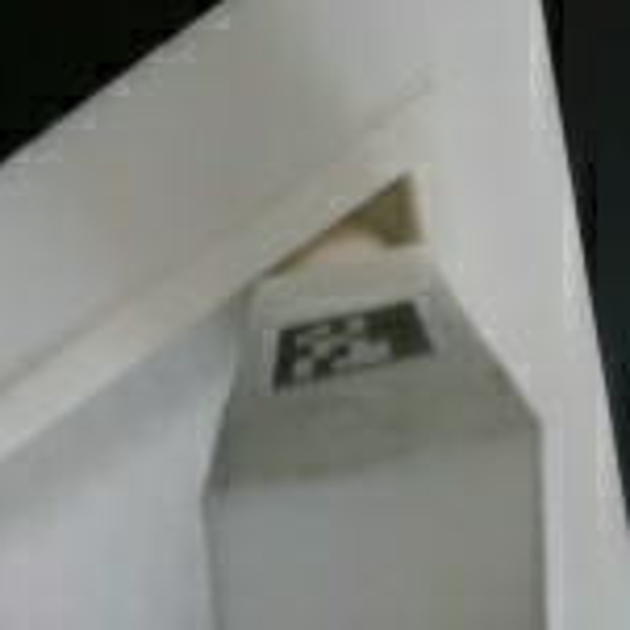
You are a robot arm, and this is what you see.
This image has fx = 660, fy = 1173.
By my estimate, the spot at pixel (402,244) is 12.2 cm from the camera.
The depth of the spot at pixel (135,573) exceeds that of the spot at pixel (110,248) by 3.8 cm.
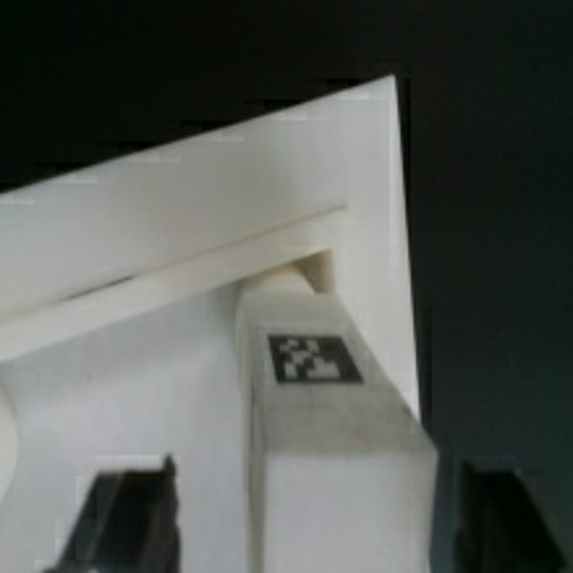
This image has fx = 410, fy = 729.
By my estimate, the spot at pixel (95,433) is 16.0 cm from the camera.
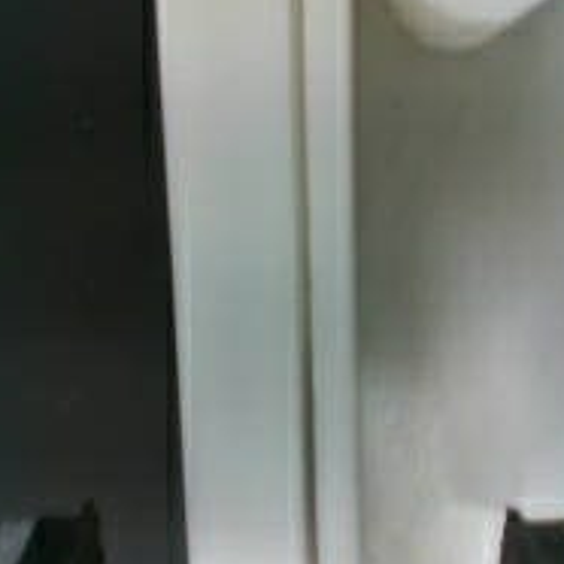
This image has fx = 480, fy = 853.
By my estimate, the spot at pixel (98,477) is 11.5 cm from the camera.
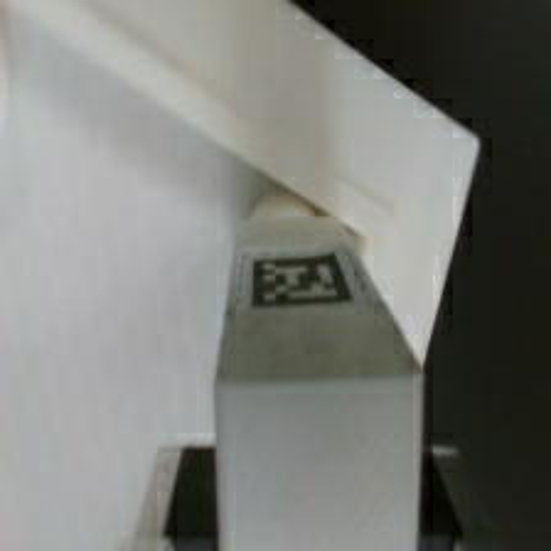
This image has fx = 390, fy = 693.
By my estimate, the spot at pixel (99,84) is 13.4 cm from the camera.
